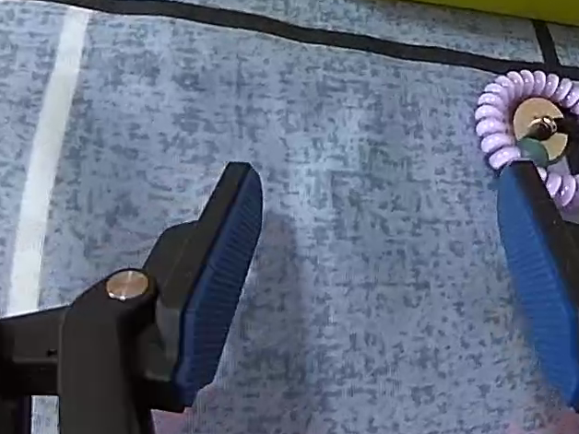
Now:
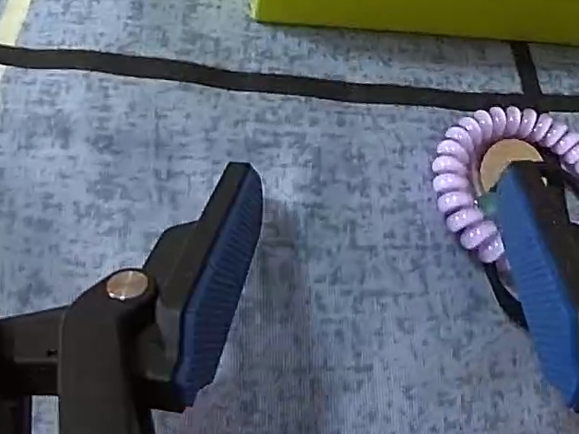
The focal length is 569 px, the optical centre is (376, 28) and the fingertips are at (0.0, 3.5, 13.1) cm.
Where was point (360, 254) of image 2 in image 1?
[415, 186]
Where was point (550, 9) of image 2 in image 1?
out of view
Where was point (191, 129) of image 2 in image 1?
[269, 72]
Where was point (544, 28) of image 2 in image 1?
[561, 9]
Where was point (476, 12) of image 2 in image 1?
out of view
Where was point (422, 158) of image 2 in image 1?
[464, 109]
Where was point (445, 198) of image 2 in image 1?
[488, 139]
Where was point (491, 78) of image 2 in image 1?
[518, 49]
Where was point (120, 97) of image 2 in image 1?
[204, 41]
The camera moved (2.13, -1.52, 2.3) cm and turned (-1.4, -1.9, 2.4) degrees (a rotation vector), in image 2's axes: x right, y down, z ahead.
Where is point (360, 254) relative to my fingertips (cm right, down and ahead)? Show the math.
In image 1: (415, 186)
Lens distortion: too large to triangulate
Estimated depth: about 12.7 cm
Right of the camera: about -0.4 cm
Down from the camera: about 5.3 cm
From the fingertips = (right, down, depth) - fingertips = (-0.4, 5.3, 12.7) - (0.0, 3.5, 13.1) = (-0.4, 1.8, -0.4) cm
Between the fingers? maybe
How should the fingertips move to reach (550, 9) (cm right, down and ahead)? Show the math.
In image 1: out of view, so can't triangulate
Estimated depth: about 16.6 cm
Right of the camera: about 5.3 cm
Down from the camera: about -0.6 cm
From the fingertips = (right, down, depth) - fingertips = (5.3, -0.6, 16.6) - (0.0, 3.5, 13.1) = (5.3, -4.1, 3.5) cm
Between the fingers? no
